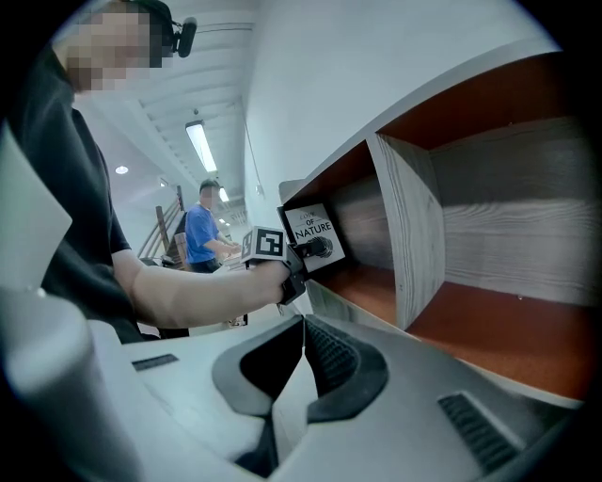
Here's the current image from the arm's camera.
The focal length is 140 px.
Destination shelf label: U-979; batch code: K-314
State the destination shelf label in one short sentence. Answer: The destination shelf label is U-979.
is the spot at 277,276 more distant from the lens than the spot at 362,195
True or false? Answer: false
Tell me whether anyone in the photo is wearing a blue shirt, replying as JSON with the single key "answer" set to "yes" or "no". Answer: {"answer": "yes"}
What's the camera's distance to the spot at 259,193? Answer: ~1386 millimetres
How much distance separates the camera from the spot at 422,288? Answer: ~133 millimetres
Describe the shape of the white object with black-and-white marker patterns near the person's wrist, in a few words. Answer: a cube
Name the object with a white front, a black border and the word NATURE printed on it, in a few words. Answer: a book or framed sign
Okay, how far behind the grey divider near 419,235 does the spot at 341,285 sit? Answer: ~159 millimetres
